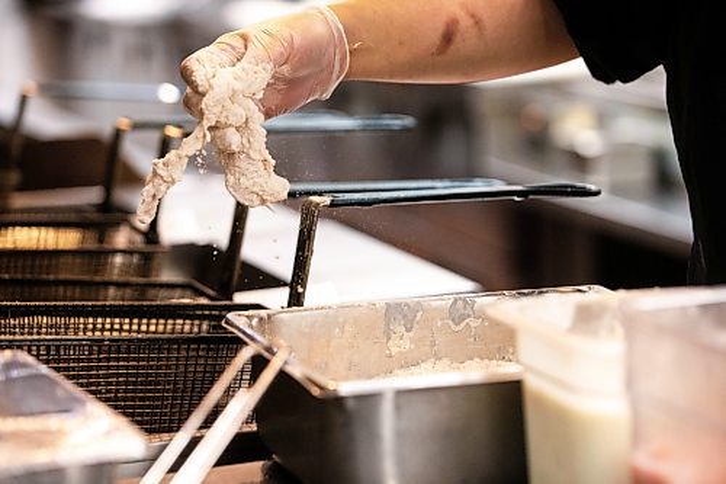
distance between the clear latex glove seen at [288, 54] and the raw battered chicken seen at [227, 140] ... 12 centimeters
the clear latex glove - width ... 8 centimeters
object length the raw battered chicken ... 17 centimeters
object width the raw battered chicken ... 9 centimeters
